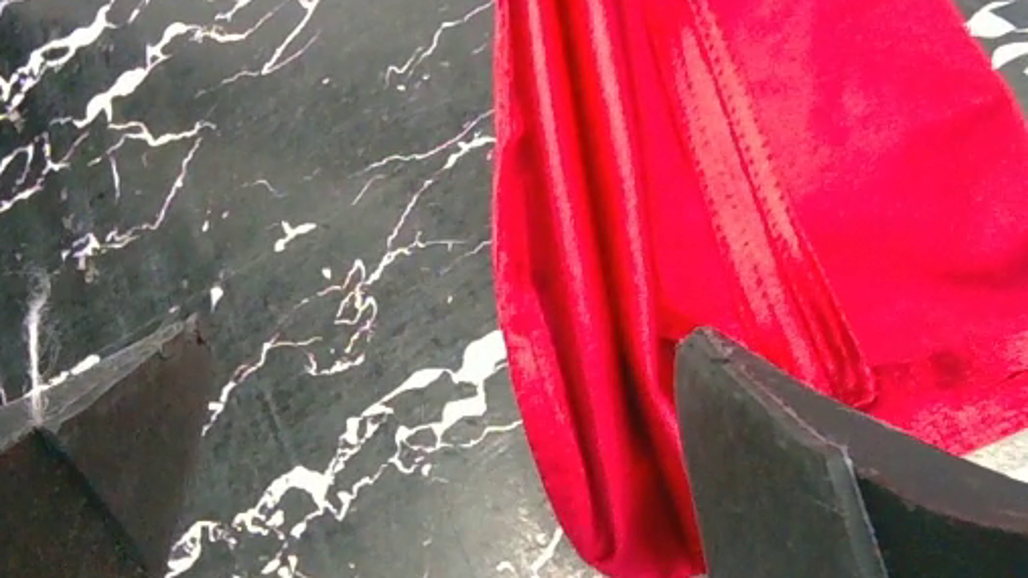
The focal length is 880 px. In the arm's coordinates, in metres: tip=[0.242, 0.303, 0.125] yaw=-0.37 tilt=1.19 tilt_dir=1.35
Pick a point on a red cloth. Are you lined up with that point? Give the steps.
Red cloth: at (775, 181)
Where the gripper would land if it went straight down: (585, 408)
Gap right in the picture ~ 0.058 m
Gap up in the picture ~ 0.056 m
Picture right, in the arm's axes = (cos(yaw), sin(yaw)) = (cos(-0.37), sin(-0.37)) = (0.932, -0.362)
Picture up, in the arm's axes = (-sin(yaw), cos(yaw)) = (0.362, 0.932)
Move = gap right * picture right + gap up * picture up = 0.058 * (0.932, -0.362) + 0.056 * (0.362, 0.932) = (0.074, 0.031) m
Target = tip + move = (0.242, 0.303) + (0.074, 0.031) = (0.316, 0.334) m
Distance to move = sqrt(0.074**2 + 0.031**2) = 0.080 m
Lined up (within 0.02 m)? 0.080 >= 0.02, so no
